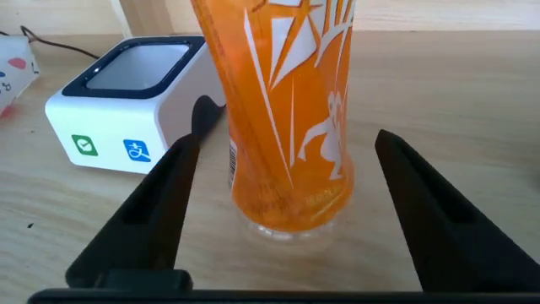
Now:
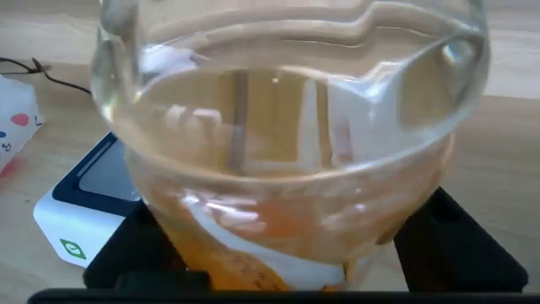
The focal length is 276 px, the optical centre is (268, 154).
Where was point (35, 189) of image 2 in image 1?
[36, 124]
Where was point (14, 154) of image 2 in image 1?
[13, 98]
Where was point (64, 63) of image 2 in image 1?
[53, 35]
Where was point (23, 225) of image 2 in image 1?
[30, 149]
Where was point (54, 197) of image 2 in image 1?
[64, 94]
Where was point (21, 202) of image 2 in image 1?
[25, 133]
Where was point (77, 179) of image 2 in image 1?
[84, 81]
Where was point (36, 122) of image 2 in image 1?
[33, 69]
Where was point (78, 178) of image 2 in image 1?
[85, 81]
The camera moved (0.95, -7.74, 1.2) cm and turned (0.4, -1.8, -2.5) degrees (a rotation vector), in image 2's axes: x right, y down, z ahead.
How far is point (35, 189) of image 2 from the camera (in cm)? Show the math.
In image 1: (36, 124)
Lens distortion: small
Corrected for the turn = (36, 124) rotated by (-0.4, 1.8, 2.5) degrees = (52, 117)
Shift in y = 117 - 189 = -72 px
Pixels from centre = 117 - 154 = -37 px
Depth = (focal length * move down - pixels from centre * move ahead) / shift = (276 * (-7.74) - (-37) * 1.2) / (-72) = (-2136.24 - (-44.4)) / (-72) = -2091.84 / (-72) = 29.1 cm
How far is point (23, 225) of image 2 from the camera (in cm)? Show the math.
In image 1: (30, 149)
Lens distortion: small
Corrected for the turn = (30, 149) rotated by (-0.4, 1.8, 2.5) degrees = (45, 141)
Shift in y = 141 - 225 = -84 px
Pixels from centre = 141 - 154 = -13 px
Depth = (focal length * move down - pixels from centre * move ahead) / shift = (276 * (-7.74) - (-13) * 1.2) / (-84) = (-2136.24 - (-15.6)) / (-84) = -2120.64 / (-84) = 25.2 cm
